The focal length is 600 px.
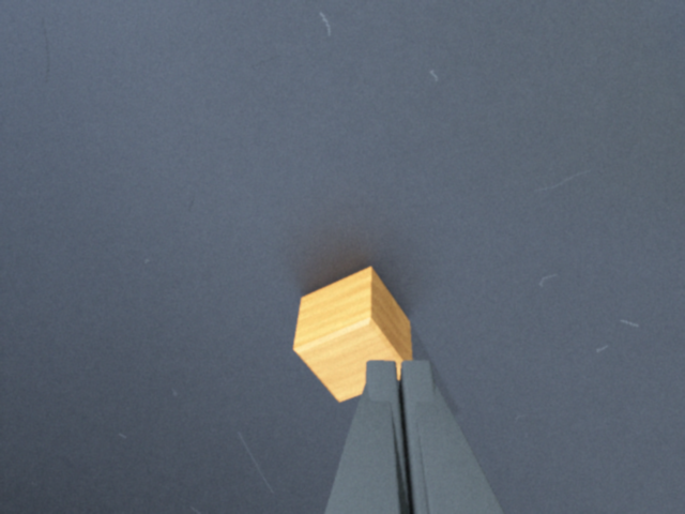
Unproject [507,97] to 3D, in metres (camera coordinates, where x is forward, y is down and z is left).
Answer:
(0.202, -0.053, -0.055)

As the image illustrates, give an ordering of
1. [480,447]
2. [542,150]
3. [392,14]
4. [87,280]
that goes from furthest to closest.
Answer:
1. [480,447]
2. [87,280]
3. [542,150]
4. [392,14]

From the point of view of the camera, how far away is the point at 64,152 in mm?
221

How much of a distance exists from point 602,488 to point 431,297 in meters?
0.164

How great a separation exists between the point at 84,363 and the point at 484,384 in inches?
7.46

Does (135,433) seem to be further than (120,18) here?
Yes

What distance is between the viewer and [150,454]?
324 millimetres

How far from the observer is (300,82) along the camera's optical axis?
0.662 feet

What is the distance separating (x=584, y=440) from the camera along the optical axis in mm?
301

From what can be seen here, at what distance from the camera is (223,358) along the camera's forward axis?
0.916 feet

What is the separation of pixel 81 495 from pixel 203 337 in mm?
156

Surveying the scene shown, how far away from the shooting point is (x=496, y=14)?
0.186 m

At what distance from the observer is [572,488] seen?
324 mm

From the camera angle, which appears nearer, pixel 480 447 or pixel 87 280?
pixel 87 280

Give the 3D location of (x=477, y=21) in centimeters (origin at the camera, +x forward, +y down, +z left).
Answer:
(18.8, -7.3, -4.2)

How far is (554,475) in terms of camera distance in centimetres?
31.9

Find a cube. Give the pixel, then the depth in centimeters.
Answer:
(351, 332), 22.1 centimeters

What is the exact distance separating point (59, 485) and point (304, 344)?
21.3cm
